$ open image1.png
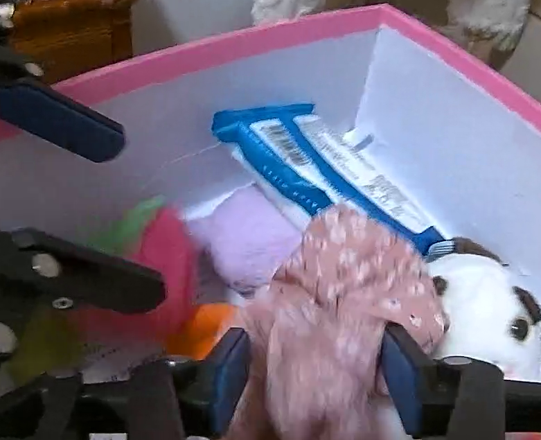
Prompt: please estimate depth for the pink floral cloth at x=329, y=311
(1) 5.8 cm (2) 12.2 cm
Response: 2

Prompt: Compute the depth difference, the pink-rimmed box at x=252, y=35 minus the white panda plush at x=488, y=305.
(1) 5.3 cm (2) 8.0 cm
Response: 1

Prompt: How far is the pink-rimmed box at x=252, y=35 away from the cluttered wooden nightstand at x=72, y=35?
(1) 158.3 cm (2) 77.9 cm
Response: 2

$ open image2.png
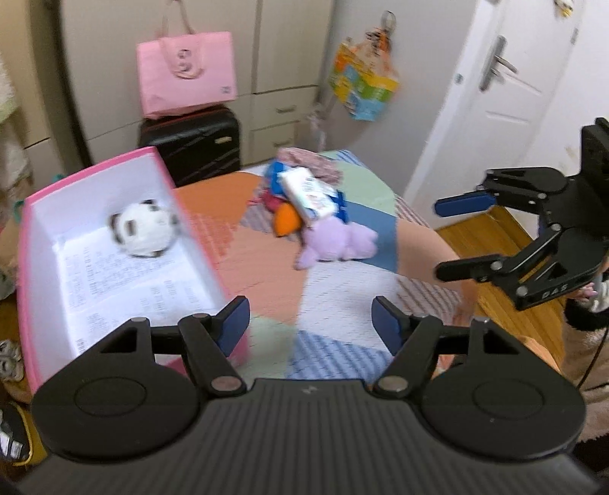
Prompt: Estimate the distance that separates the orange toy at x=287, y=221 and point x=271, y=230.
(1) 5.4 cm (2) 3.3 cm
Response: 2

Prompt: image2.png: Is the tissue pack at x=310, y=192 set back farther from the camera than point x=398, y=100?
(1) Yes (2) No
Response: 2

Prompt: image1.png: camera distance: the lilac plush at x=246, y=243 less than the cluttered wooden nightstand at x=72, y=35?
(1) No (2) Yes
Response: 2

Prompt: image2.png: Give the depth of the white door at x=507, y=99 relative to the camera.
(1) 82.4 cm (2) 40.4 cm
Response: 1

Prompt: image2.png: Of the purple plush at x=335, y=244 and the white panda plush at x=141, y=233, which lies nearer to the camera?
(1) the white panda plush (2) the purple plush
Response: 1

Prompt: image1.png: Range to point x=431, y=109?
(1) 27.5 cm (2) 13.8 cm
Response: 1

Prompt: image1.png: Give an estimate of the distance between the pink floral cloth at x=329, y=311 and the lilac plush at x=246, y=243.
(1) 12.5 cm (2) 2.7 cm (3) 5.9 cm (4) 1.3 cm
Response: 1

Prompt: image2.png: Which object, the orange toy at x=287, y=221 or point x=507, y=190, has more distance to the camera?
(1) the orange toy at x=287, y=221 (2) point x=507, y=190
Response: 1

